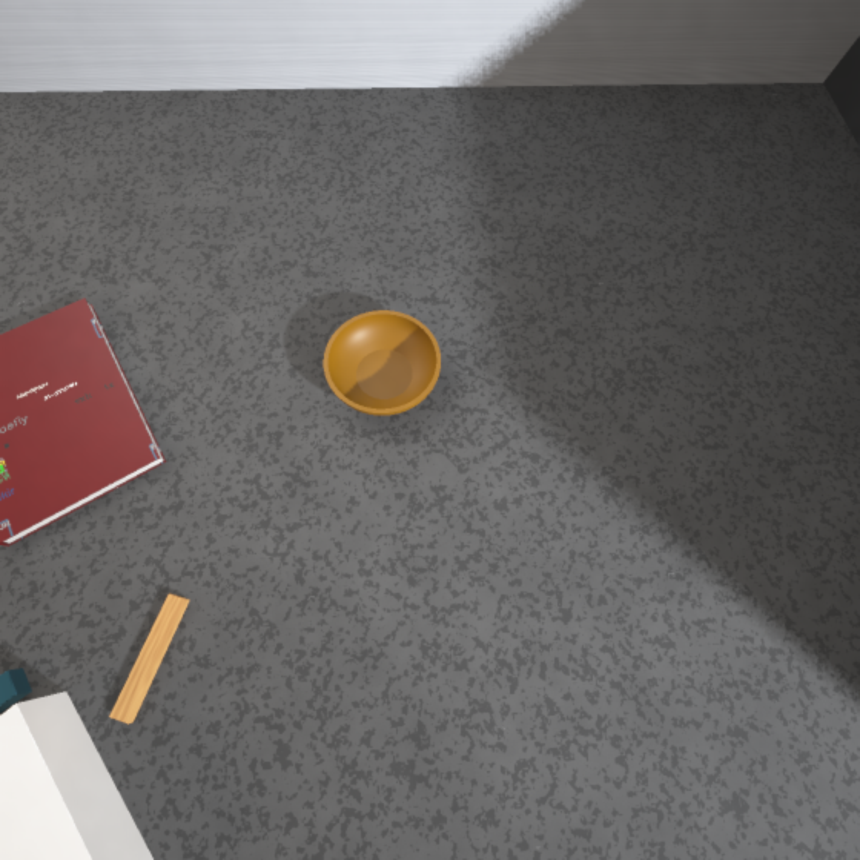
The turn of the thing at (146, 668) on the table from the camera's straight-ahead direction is 13°.
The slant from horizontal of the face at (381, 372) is 0°.
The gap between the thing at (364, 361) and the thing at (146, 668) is 9 inches.
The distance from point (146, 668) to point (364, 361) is 13 inches.
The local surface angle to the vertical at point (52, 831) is 90°.
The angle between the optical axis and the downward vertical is 21°.
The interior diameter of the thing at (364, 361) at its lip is 4 inches.
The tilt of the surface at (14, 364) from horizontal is 0°.
